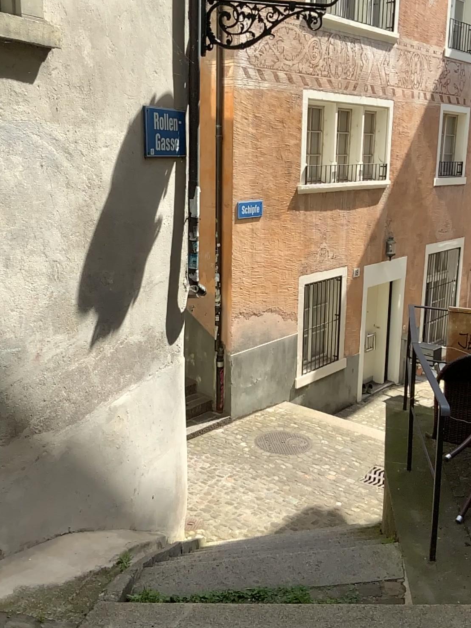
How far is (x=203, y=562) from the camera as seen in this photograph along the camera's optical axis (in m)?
3.80

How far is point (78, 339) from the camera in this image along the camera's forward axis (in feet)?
12.5

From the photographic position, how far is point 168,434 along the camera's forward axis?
16.0 ft

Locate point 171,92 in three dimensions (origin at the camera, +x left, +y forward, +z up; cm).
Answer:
(41, 432, 141)

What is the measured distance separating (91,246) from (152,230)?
2.02 feet

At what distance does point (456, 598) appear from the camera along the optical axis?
10.6 feet

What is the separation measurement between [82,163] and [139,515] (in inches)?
92.0

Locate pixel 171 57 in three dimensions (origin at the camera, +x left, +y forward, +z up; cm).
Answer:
(41, 430, 163)

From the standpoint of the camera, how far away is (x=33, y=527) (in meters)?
3.66

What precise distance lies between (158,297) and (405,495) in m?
2.06

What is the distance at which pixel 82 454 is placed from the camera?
157 inches

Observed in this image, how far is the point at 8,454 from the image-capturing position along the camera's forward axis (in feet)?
11.2

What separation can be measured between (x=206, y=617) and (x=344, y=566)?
905 mm

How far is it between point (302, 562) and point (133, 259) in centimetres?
200

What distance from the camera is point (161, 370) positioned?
15.5 feet

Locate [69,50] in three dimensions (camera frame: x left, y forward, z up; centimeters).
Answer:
(83, 339, 132)

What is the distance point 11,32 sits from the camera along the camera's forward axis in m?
2.86
